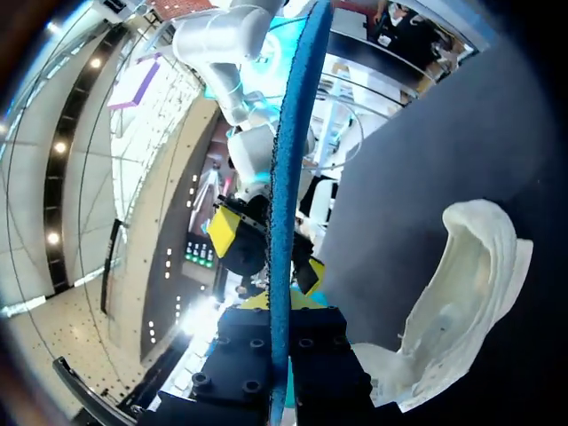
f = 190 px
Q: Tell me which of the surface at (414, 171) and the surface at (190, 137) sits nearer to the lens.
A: the surface at (414, 171)
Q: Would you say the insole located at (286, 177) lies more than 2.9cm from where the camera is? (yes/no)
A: yes
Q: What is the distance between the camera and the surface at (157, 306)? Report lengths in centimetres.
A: 480cm
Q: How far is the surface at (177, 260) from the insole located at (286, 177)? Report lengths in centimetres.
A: 710cm
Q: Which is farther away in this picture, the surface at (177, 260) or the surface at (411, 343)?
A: the surface at (177, 260)
